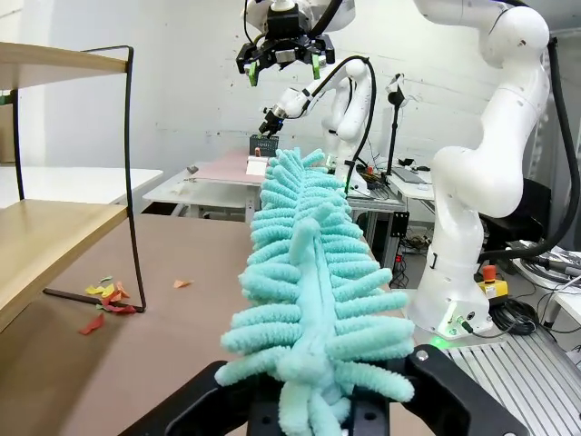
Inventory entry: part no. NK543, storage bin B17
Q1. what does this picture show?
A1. A robot workspace seen from a gripper holding a fluffy teal duster, with white robot arms and a wooden shelf around it.

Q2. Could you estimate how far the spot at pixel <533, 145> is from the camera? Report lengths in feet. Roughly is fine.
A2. Maybe 9 ft.

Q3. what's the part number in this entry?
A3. The part number is NK543.

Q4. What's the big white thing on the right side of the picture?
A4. A robot arm

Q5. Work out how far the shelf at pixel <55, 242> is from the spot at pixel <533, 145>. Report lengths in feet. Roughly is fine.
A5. 13 ft

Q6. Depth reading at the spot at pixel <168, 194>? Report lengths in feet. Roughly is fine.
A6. 6 ft from the camera.

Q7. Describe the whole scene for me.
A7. A black gripper in the foreground holds a fluffy teal duster out over a brown tabletop. A wooden shelf with a black metal frame stands on the left, with some red and yellow scraps near its base. White robot arms, more tables and cabling fill the right side and background of a white-walled lab.

